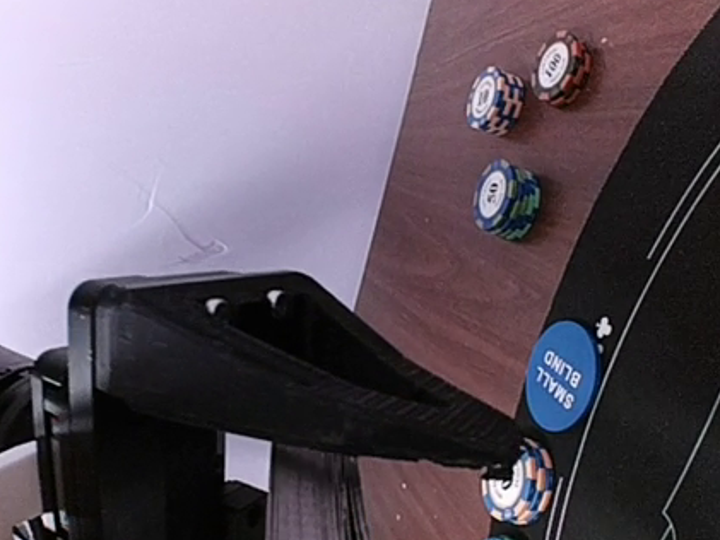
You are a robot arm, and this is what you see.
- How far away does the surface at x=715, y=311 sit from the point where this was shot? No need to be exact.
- Looks like 17 cm.
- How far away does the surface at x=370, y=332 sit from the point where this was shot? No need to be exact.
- Looks like 13 cm.
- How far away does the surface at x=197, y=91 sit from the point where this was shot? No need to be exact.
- Looks like 53 cm.
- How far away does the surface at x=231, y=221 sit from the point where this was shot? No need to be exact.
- Looks like 57 cm.
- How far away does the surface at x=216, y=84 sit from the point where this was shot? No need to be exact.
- Looks like 53 cm.
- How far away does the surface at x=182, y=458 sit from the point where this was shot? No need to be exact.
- Looks like 13 cm.
